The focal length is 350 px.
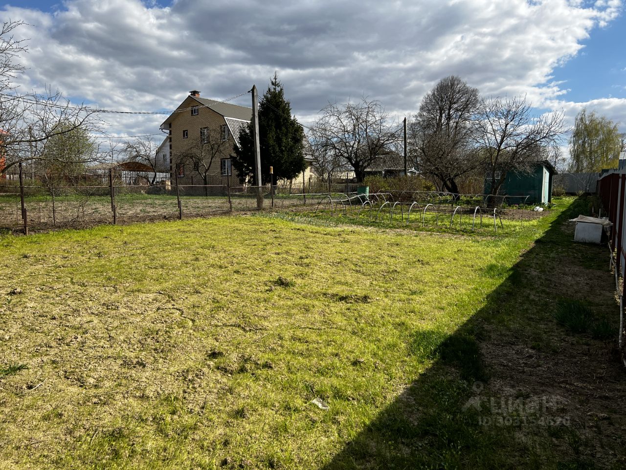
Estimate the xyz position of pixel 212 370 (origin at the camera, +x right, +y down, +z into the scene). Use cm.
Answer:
(-84, 113, 296)

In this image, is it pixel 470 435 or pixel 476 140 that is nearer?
pixel 470 435

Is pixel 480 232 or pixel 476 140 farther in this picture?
pixel 476 140

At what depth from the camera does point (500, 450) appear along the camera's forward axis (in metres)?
2.12

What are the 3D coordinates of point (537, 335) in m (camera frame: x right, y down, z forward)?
(2.41, 1.08, 3.81)

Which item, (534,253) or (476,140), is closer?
(534,253)

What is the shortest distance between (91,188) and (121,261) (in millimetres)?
6628

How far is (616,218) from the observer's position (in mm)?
6543

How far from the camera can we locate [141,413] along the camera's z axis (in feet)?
7.87

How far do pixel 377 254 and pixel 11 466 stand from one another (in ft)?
21.4

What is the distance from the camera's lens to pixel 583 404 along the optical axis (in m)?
2.57

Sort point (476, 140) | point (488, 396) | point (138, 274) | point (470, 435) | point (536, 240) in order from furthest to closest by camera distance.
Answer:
point (476, 140)
point (536, 240)
point (138, 274)
point (488, 396)
point (470, 435)

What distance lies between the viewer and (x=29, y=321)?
3.75 meters

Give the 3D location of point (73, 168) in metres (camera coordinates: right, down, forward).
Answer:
(-6.24, -1.74, 9.21)

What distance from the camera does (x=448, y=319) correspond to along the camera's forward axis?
13.5 feet

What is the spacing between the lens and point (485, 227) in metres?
11.9

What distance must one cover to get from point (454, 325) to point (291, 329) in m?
1.81

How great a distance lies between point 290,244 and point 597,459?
687cm

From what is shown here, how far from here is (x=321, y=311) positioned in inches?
170

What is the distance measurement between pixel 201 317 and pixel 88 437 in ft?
6.27

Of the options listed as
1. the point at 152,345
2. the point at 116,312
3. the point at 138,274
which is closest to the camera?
the point at 152,345

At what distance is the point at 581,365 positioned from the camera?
124 inches

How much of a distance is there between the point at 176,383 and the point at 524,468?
7.83 feet
